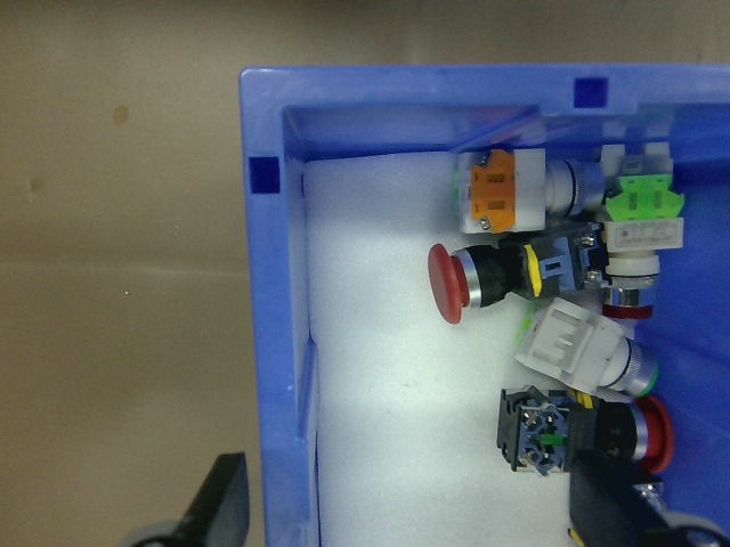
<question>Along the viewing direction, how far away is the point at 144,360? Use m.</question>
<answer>Relative to the camera, the point at 144,360 sits at a depth of 0.31 meters.</answer>
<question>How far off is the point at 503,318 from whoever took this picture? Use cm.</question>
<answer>The z-distance from the camera to the point at 503,318 is 28 centimeters.</answer>
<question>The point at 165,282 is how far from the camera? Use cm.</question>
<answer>The distance between the lens and the point at 165,282 is 31 centimeters.</answer>
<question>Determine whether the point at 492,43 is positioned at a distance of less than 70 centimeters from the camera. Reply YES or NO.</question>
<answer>YES.</answer>
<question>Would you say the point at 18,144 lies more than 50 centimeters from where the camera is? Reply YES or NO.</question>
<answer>NO.</answer>
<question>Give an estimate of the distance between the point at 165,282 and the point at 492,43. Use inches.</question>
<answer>The 3D distance between the point at 165,282 and the point at 492,43 comes to 9 inches.</answer>
